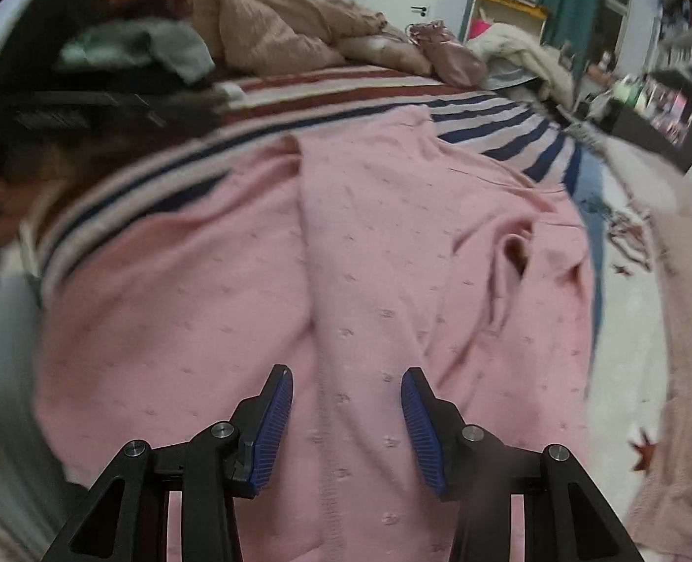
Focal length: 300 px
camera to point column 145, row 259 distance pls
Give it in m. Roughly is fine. Close to 0.17 m.
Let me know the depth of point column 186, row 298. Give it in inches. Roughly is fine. Around 6 in.
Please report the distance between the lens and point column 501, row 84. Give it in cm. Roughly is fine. Somewhere near 125 cm.
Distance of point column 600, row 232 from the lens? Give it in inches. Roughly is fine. Estimated at 12 in.
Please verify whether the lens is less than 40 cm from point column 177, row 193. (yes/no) yes
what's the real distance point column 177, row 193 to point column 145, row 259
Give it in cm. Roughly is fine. About 9 cm.
